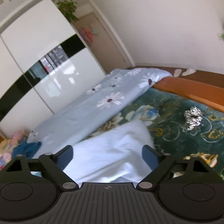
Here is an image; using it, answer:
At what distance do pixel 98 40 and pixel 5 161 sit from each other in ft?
11.000

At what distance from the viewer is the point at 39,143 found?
97.9 centimetres

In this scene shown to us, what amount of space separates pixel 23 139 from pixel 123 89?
5.173 feet

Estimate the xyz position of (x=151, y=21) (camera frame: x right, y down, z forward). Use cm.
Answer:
(63.6, -145.2, 162.5)

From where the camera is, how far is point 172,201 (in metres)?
0.040

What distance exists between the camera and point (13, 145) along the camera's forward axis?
47.13 inches

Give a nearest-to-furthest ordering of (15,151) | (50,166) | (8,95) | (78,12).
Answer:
(50,166) → (15,151) → (8,95) → (78,12)

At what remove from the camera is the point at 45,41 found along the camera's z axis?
154.9cm

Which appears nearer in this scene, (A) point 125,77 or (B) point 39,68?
(A) point 125,77

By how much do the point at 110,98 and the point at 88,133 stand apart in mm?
275

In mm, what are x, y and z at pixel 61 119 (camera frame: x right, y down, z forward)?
(-503, 68, 1213)

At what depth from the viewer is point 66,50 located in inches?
67.09

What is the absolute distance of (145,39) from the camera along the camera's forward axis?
215.9cm

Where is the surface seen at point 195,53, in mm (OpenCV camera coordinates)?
(1116, -793, 1335)

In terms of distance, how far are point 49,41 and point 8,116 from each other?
1.409m

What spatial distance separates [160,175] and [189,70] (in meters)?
1.972

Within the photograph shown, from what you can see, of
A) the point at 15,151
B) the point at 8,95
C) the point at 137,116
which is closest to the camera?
the point at 137,116

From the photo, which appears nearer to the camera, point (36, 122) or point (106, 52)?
point (36, 122)

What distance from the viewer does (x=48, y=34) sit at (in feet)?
4.999

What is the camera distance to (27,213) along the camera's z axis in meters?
0.029

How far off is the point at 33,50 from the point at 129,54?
243.1 cm

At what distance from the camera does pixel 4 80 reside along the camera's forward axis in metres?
1.496

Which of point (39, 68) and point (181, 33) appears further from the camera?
point (39, 68)
